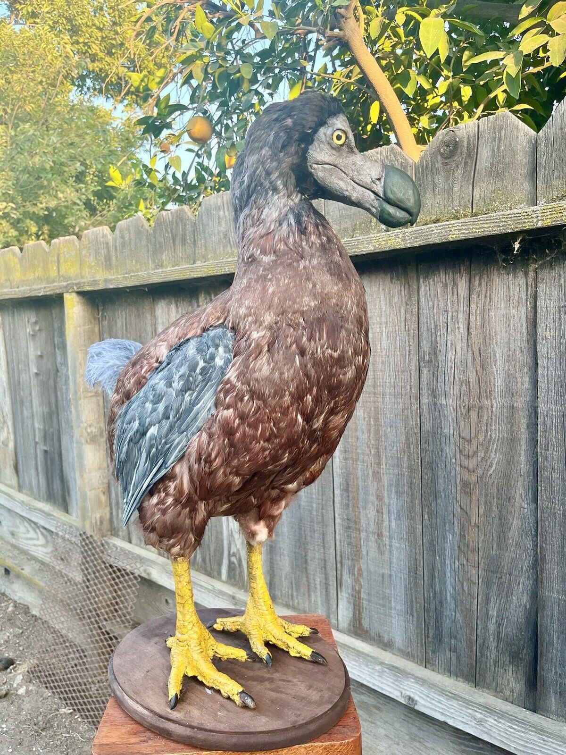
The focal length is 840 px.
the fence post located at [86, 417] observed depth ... 130.4 inches
